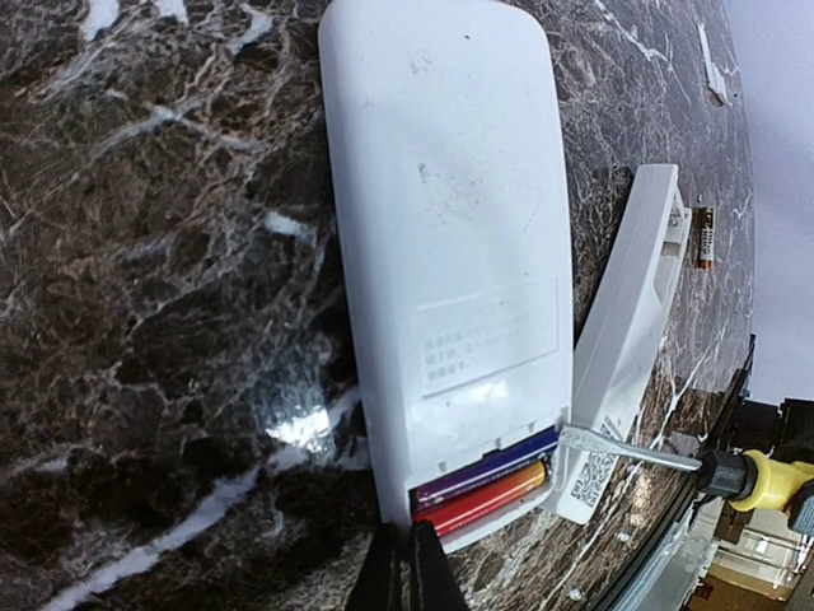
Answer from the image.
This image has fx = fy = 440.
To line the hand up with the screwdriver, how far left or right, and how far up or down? 10.3 centimetres right; 0.3 centimetres up.
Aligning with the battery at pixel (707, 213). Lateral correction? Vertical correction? 21.1 centimetres right; 4.7 centimetres up.
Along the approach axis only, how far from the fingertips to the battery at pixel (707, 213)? About 18.7 centimetres.
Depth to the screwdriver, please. About 9.1 centimetres.
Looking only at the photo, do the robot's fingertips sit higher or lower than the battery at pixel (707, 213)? Lower.
